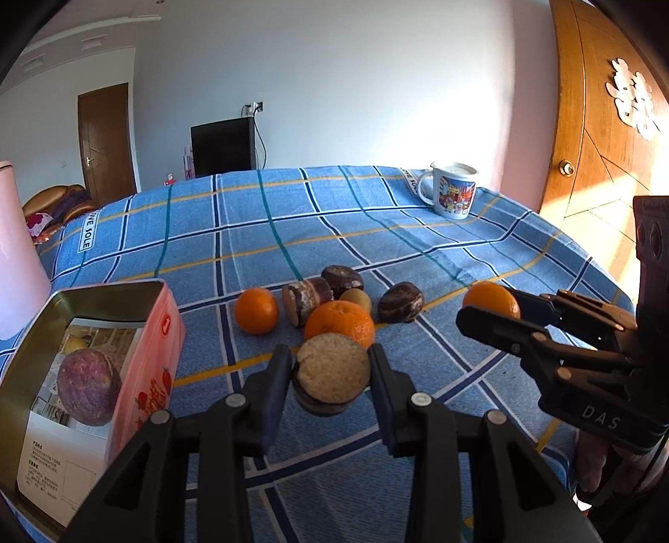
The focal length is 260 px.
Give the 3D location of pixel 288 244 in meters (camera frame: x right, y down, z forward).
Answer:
(-0.056, -0.032, 0.308)

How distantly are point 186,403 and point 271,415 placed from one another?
0.099 meters

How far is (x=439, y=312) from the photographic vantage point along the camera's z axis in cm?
21.8

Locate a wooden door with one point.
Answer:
[609,145]

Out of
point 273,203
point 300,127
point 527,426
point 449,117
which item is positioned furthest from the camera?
point 300,127

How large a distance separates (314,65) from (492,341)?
5.138ft

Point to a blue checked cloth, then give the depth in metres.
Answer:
(293, 217), 0.375 metres

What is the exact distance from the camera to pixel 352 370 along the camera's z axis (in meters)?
0.104

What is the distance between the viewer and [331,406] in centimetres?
9.6

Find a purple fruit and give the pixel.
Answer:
(89, 387)

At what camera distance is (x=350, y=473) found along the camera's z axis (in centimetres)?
10.3

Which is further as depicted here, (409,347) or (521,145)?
(521,145)

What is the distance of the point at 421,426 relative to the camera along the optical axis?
65 millimetres

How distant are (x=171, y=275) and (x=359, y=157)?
123.4 centimetres

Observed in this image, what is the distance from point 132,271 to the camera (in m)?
0.242

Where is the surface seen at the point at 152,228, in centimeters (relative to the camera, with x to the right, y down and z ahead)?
(-26.6, -6.7, 30.6)

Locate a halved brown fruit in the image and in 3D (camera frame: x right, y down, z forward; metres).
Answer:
(331,381), at (-0.001, 0.045, 0.099)

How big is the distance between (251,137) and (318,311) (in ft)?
5.070

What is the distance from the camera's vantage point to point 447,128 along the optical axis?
0.957 m

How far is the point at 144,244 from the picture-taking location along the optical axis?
0.290m

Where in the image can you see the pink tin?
(103, 292)

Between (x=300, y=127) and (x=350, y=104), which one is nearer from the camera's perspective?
(x=350, y=104)
